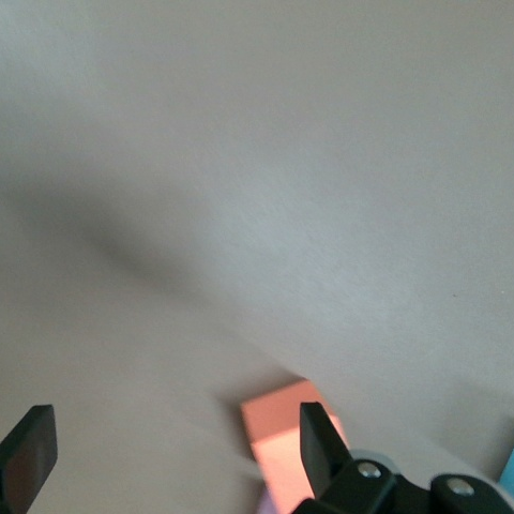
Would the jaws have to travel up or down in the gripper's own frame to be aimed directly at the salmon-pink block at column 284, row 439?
Down.
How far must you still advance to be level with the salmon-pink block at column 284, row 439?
Approx. 10.3cm.
